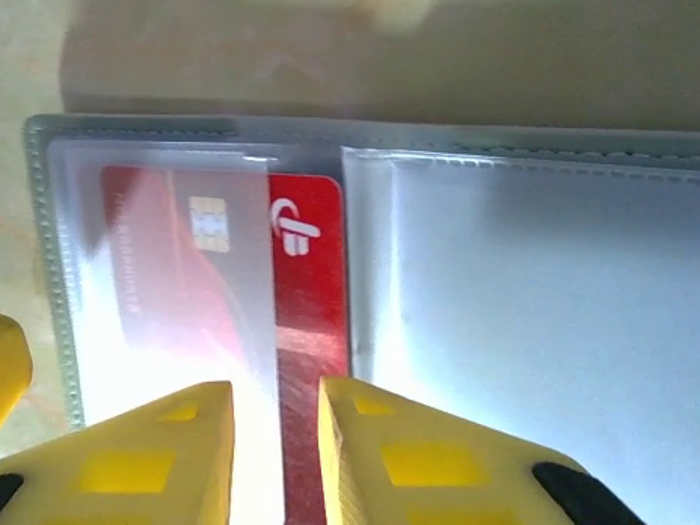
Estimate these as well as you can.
Taken left-right from the claw, the red-orange card near (305,266) is located 0.5 centimetres right.
The distance between the camera and the red-orange card near (305,266) comes out to 10.6 centimetres.
To aim directly at the red-orange card near (305,266), the end effector must shift, in its own camera frame, up.
